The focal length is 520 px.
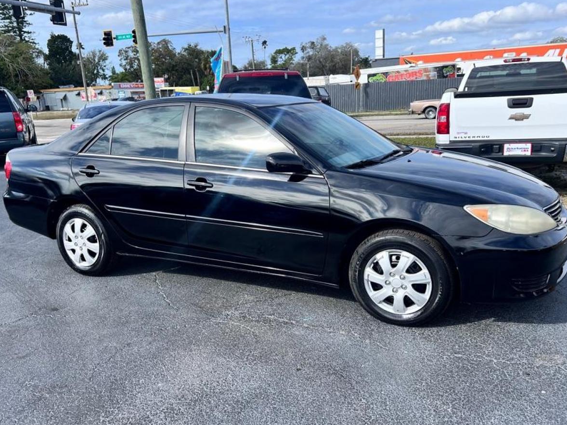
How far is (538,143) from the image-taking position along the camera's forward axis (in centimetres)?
650

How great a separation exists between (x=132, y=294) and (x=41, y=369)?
122 cm

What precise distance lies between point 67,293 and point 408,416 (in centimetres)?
312

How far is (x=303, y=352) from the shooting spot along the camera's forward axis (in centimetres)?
330

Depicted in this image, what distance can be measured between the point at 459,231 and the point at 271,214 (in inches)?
51.9

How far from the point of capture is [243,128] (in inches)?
161

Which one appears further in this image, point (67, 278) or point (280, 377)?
point (67, 278)

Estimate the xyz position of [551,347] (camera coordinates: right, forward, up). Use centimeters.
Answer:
(166, 321, -84)

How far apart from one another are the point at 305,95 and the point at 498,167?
6385 millimetres

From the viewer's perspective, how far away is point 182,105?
4.37 m

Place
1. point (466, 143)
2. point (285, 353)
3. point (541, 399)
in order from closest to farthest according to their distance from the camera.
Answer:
point (541, 399), point (285, 353), point (466, 143)

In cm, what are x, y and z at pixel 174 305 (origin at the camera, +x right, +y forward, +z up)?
(-86, 411, -73)

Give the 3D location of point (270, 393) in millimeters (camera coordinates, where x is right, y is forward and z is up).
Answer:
(-70, 2864, -1002)

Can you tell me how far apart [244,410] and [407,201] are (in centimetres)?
168

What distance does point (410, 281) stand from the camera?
3.48 m

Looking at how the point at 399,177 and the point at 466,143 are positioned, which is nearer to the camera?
the point at 399,177

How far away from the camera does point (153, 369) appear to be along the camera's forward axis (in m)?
3.16

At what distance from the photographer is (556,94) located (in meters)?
6.44

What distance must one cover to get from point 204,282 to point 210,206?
2.73 feet

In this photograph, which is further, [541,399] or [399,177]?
[399,177]

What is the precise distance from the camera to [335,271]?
12.3ft

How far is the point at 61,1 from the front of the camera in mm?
23684

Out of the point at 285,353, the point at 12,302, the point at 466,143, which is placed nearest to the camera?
the point at 285,353
